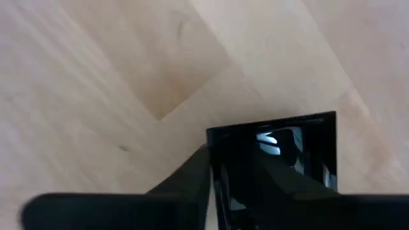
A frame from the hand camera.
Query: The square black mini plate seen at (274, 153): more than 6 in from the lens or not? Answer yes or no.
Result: no
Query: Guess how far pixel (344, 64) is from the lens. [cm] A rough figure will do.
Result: 11 cm
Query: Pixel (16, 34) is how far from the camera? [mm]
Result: 91 mm
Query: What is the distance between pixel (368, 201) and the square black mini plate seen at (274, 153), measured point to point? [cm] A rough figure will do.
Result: 5 cm
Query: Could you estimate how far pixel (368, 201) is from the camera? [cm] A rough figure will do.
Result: 3 cm
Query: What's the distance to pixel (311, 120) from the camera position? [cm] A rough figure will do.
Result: 9 cm
